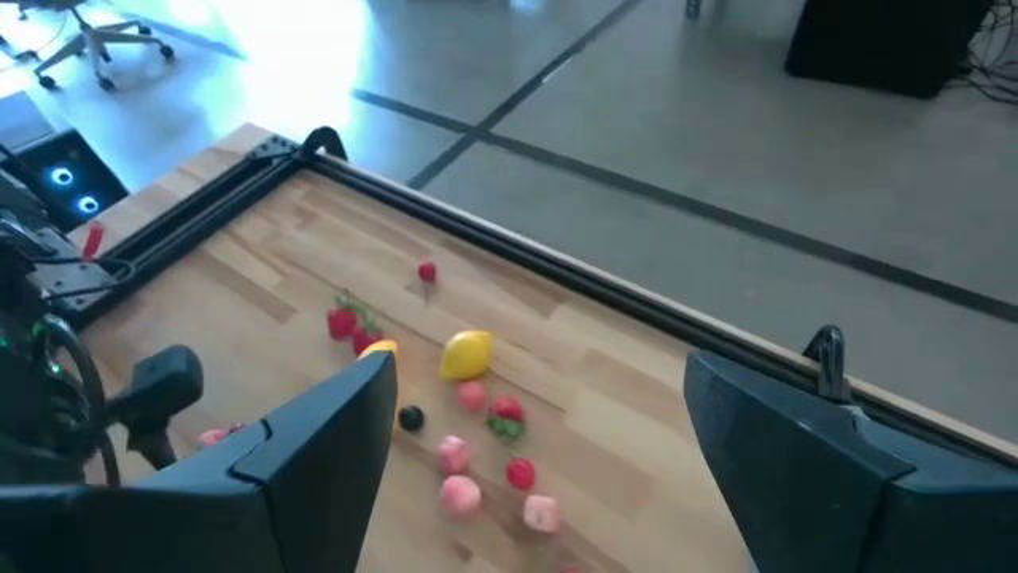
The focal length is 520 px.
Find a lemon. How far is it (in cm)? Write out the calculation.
Location: (468, 347)
Edges: (442, 355), (490, 355)
Apparent size = 490 - 442 = 48 px
Actual size ≈ 4.6 cm
Depth = focal length · actual size / apparent size = 520 · 4.6 / 48 = 49.8 cm
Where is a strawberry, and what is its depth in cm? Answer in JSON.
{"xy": [341, 317], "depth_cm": 54.6}
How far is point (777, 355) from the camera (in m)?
0.486
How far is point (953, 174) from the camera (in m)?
1.898
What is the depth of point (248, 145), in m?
0.805
